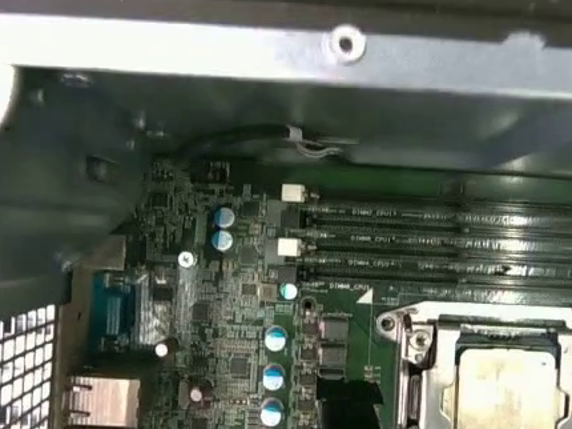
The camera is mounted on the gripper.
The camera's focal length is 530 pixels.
Prompt: Estimate depth: point (128, 424).
Response: Around 188 mm

Prompt: how far apart point (289, 25) and point (488, 267)
Response: Around 175 mm

Prompt: Checking: how far is point (467, 145) from my camera right now?
Response: Around 170 mm

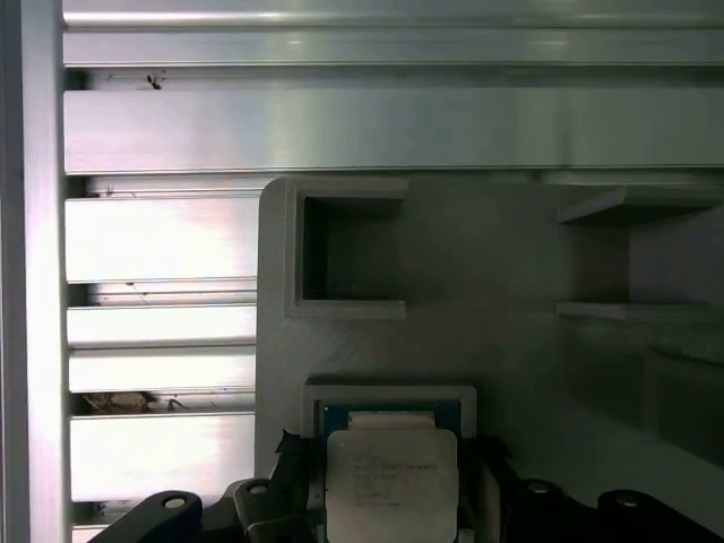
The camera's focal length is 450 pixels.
Prompt: Estimate depth: point (197, 350).
Response: Around 164 mm

Prompt: how far apart point (87, 387) and point (356, 259)
Response: Around 109 mm

Prompt: Checking: how far is point (241, 309) from my camera right now?
Response: Around 164 mm

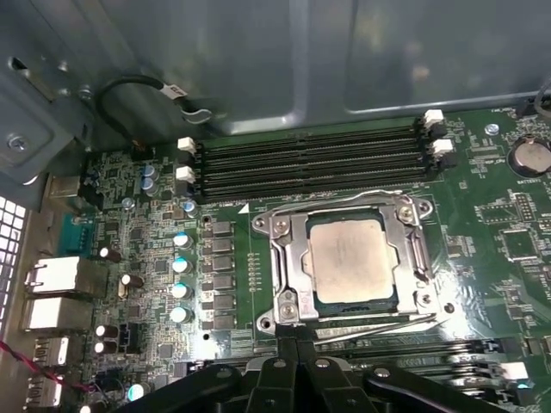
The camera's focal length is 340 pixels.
Prompt: Estimate depth: point (268, 391).
Response: Around 90 mm

Prompt: how far apart point (219, 244) and point (473, 240)
Response: Around 141 mm

Prompt: Checking: how far is point (397, 84) from my camera right now?
Response: Around 195 mm

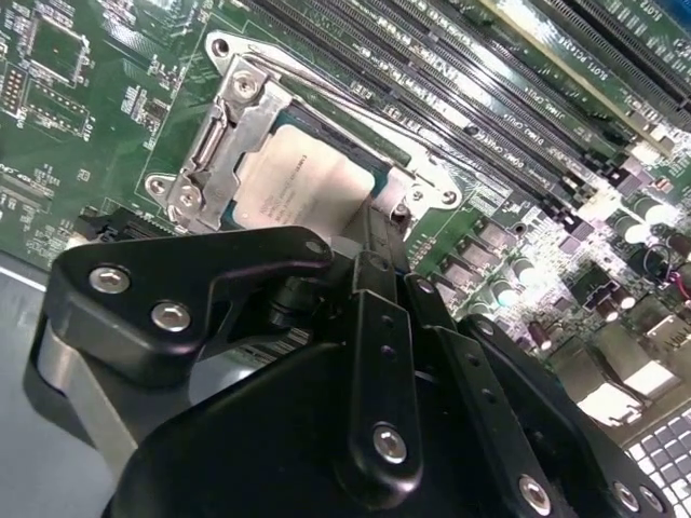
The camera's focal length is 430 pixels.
Prompt: Estimate depth: point (70, 348).
Response: Around 70 mm

Prompt: how far apart point (52, 48) and point (382, 322)
Response: Around 141 mm

Prompt: Checking: how far is point (307, 455) from my camera right now?
Response: Around 64 mm

